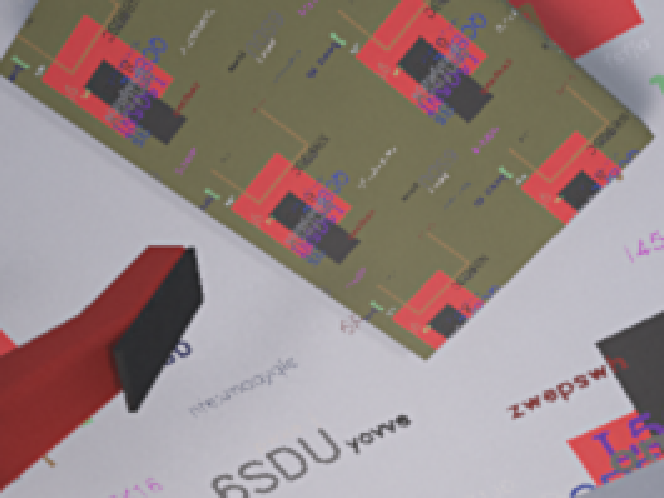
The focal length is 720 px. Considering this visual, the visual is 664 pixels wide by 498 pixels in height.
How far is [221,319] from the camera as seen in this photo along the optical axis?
330 mm

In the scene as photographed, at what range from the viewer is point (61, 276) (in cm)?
33.0

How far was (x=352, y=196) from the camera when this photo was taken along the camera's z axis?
0.273 meters

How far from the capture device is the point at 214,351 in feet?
1.114

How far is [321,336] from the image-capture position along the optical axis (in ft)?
1.074

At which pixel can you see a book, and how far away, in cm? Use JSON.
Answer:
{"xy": [316, 66], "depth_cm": 25.0}
